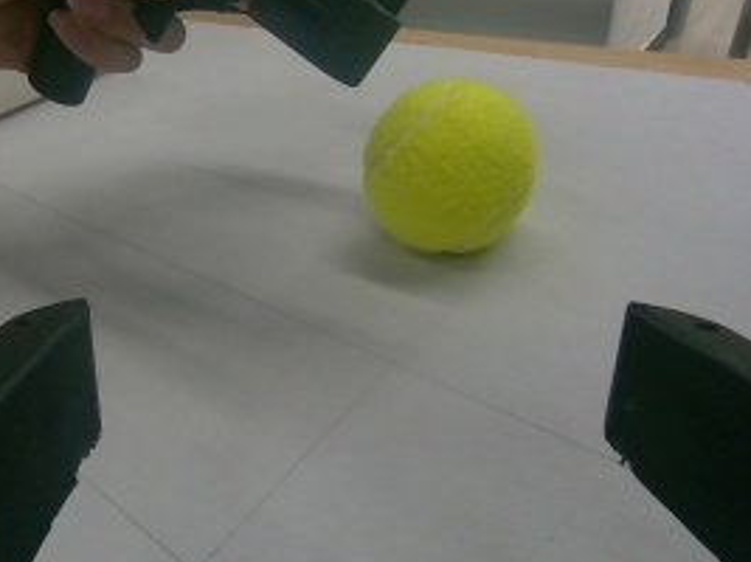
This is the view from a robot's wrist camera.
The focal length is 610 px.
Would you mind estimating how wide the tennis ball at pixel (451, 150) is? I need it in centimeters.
6.1cm
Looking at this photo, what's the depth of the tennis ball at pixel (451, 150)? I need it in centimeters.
21.3cm
